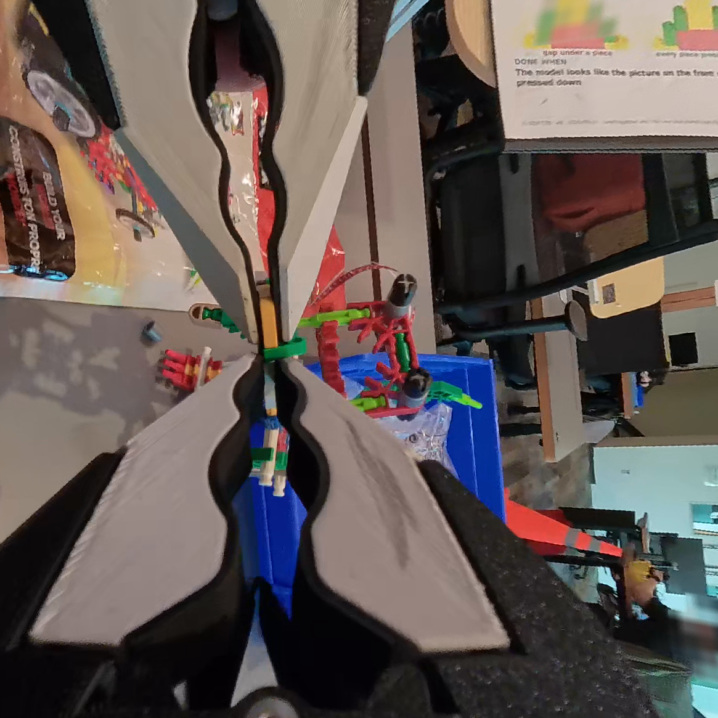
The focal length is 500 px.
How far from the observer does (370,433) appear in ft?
0.336

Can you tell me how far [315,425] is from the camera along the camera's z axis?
10.2cm

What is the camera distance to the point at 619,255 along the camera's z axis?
1.270 metres

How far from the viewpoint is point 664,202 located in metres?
1.211

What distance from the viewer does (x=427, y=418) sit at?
44.4 cm

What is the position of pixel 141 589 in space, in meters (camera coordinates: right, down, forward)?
(-0.030, 0.032, 0.062)

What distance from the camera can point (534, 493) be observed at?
185.80 inches

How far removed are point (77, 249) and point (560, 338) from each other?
1.926 metres

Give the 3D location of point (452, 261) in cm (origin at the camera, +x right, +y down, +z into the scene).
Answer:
(25.0, -26.7, 154.7)

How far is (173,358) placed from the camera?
0.944 ft

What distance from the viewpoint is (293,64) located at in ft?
0.406

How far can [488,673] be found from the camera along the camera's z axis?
6.0cm

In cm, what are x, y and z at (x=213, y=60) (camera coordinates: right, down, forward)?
(-4.5, -8.8, 15.3)

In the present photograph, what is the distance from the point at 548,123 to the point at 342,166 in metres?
0.252
